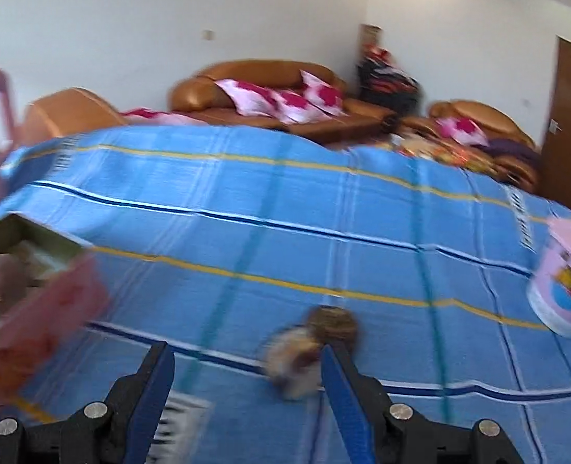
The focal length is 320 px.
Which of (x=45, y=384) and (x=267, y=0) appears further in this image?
(x=267, y=0)

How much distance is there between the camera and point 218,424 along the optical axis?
14.1 cm

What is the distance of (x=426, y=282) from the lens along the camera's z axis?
0.827 feet

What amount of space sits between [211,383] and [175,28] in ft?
8.789

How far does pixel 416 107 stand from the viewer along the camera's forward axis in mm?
3672

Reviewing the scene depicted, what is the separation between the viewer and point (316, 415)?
0.152m

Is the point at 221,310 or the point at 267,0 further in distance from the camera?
the point at 267,0

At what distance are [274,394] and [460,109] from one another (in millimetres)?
3807

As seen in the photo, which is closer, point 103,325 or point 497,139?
point 103,325

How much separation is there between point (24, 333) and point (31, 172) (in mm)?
361

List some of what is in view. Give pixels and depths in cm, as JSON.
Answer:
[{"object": "small cut brownish fruit", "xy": [307, 357], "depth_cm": 15.1}, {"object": "counter", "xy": [346, 240], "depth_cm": 29.7}]

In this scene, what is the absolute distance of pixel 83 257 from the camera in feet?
0.574

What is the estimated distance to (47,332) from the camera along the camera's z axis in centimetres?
15.0

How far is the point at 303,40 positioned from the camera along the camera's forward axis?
3045mm

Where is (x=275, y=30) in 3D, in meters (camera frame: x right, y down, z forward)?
(-0.035, -2.029, 2.742)

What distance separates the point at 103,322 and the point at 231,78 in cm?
254.2

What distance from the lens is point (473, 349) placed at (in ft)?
0.634

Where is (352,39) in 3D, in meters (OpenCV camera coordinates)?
(0.952, -2.545, 3.598)
